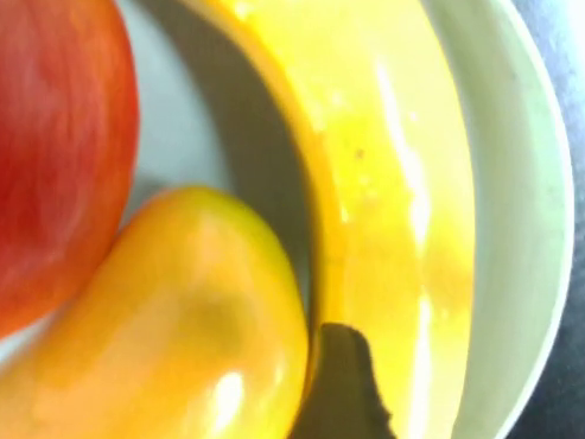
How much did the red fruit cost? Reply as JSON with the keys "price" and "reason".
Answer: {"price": null, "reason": "I can't tell what it cost from the photo."}
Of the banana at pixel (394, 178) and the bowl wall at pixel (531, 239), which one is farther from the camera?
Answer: The bowl wall is the farther one.
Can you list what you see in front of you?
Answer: I see a yellow banana, a yellow-orange mango-like fruit, a round red fruit, a pale bowl, a dark surface and a dark object at the bottom edge.
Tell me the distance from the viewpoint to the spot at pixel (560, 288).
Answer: About 17.7 centimetres from the camera.
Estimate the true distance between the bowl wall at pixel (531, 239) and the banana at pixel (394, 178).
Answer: I'd say 5.0 centimetres.
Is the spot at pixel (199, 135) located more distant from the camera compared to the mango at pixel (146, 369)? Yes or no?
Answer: yes
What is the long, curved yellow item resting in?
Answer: It is resting in a pale bowl or dish.
